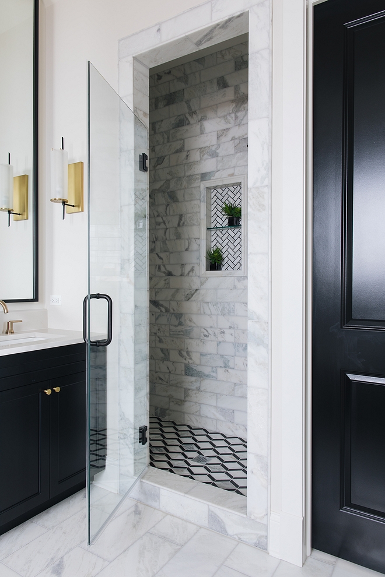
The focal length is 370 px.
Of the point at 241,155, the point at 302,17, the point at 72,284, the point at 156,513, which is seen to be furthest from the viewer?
the point at 241,155

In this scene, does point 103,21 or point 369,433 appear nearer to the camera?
point 369,433

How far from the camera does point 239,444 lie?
9.37ft

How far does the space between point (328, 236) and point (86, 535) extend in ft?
6.06

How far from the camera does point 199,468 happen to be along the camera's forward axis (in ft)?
8.05

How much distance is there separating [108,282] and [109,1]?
1.74 m

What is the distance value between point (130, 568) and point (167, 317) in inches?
79.9

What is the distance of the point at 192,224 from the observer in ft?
10.6

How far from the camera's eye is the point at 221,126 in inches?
121

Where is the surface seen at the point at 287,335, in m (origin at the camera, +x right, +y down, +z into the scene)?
(0.43, 0.21, 1.69)

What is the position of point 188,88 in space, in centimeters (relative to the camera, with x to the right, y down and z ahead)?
(-3, -174, 325)

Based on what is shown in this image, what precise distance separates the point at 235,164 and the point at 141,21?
1.21 m

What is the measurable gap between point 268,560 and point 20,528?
123cm

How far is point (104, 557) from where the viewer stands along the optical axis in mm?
1685

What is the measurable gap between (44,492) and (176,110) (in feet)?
9.99

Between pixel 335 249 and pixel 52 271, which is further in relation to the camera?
pixel 52 271

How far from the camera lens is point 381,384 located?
1586mm

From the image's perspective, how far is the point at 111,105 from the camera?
1.83m

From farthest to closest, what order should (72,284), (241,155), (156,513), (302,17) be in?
(241,155), (72,284), (156,513), (302,17)

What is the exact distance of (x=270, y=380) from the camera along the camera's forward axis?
1728mm

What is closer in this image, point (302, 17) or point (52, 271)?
point (302, 17)

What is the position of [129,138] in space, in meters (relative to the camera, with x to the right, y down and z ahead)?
(-0.34, -0.82, 2.04)

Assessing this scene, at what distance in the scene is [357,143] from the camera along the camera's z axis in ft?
5.35
